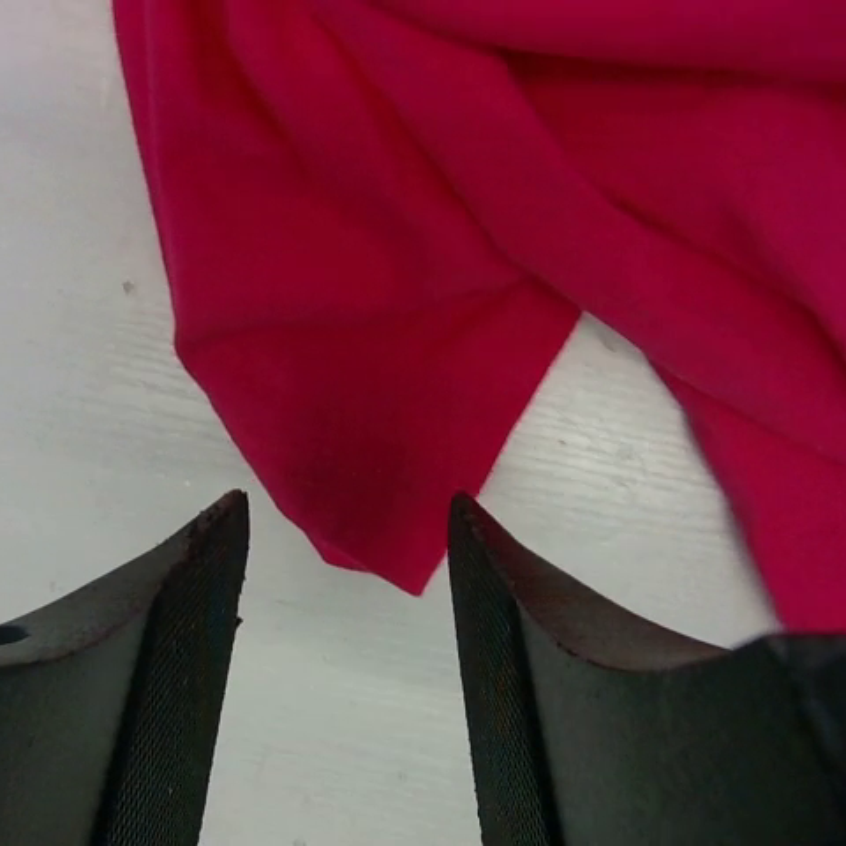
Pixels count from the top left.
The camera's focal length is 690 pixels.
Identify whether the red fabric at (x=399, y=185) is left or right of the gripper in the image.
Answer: right
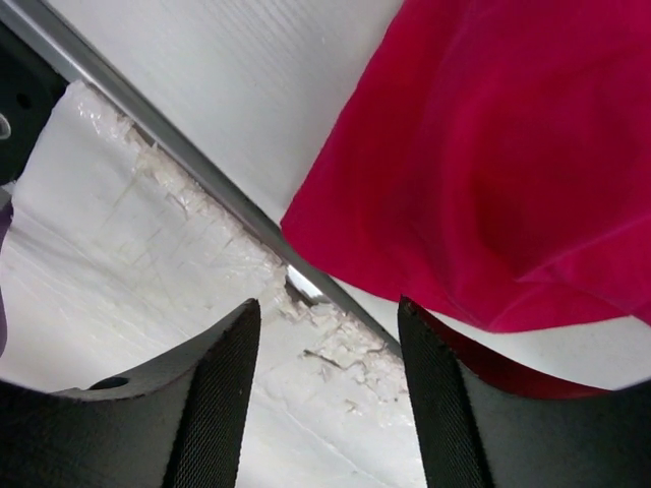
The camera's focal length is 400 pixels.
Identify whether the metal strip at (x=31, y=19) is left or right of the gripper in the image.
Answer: left
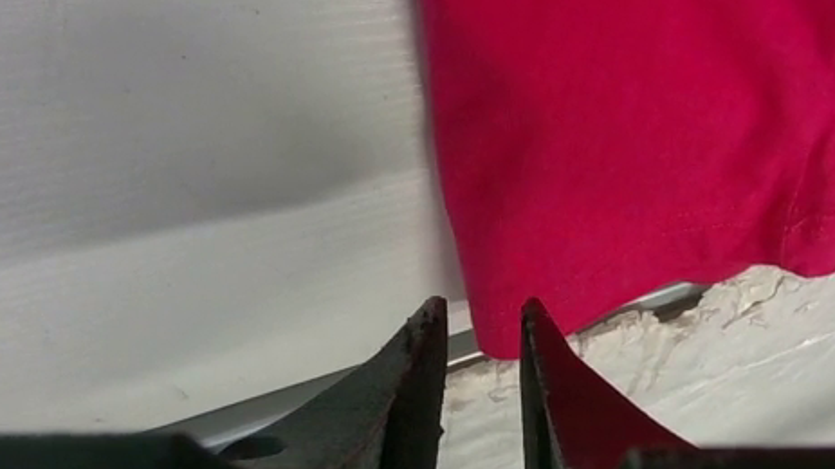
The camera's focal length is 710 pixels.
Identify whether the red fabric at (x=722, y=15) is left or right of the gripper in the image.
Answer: right
